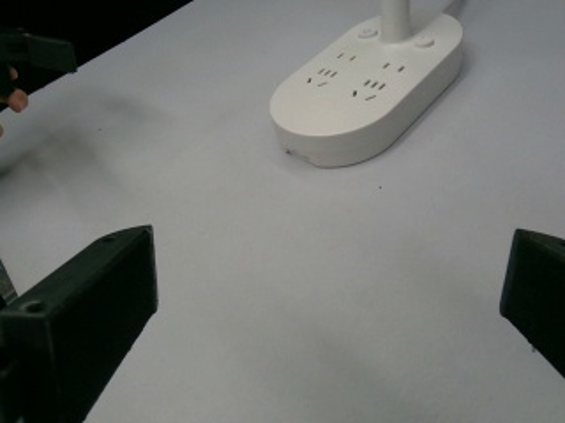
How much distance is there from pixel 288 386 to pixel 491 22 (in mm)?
354

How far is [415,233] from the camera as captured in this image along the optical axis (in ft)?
0.724

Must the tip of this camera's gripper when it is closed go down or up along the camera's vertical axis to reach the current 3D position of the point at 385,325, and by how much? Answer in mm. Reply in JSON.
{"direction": "down", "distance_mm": 51}

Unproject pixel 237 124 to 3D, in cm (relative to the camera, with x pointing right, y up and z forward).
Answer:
(-4.0, 7.7, 34.0)

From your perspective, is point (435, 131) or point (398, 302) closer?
point (398, 302)

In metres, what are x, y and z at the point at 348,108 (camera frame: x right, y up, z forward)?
(0.046, 0.071, 0.262)

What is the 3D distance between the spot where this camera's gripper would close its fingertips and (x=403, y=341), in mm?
103

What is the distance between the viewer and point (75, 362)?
2.54 inches

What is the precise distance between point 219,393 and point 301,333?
0.164 feet

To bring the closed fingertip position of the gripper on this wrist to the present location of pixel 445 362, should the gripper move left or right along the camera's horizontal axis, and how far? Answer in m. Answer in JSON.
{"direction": "right", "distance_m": 0.064}

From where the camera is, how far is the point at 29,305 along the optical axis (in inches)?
2.46

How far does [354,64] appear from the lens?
0.973 ft

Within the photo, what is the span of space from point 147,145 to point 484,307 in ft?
0.993

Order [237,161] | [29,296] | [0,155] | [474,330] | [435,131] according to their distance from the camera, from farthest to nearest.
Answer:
[0,155] > [237,161] > [435,131] > [474,330] > [29,296]

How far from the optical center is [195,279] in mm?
242

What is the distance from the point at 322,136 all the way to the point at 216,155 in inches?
4.15

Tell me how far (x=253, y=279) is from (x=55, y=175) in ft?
0.821

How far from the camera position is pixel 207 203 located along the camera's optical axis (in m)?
0.284

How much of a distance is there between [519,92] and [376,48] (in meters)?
0.111

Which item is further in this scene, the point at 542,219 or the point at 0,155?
the point at 0,155

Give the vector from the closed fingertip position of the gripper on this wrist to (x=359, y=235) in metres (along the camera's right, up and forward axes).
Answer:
(0.036, -0.008, 0.118)

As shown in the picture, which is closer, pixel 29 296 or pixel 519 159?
pixel 29 296

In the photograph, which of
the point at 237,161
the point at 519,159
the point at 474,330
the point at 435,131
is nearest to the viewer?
the point at 474,330

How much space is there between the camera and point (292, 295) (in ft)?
0.711

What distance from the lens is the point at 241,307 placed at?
0.221 m

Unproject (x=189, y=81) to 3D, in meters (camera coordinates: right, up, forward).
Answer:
(-0.100, 0.140, 0.416)

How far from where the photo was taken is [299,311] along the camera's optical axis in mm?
209
